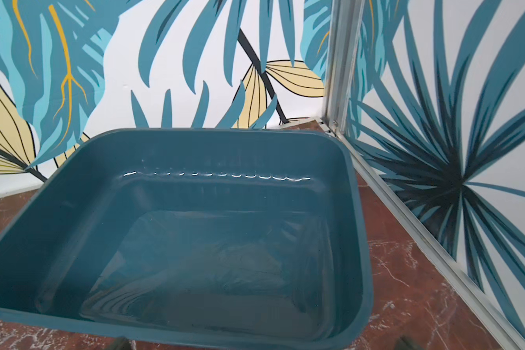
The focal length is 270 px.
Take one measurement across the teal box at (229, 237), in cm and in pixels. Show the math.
Actual span ~ 35.0 cm
Edge pixels: (14, 220), (368, 249)
Span in the image = sqrt((368 - 14)**2 + (249 - 220)**2) = 355 px
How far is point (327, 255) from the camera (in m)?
0.29
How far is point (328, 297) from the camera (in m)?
0.27
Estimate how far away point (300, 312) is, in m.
0.26
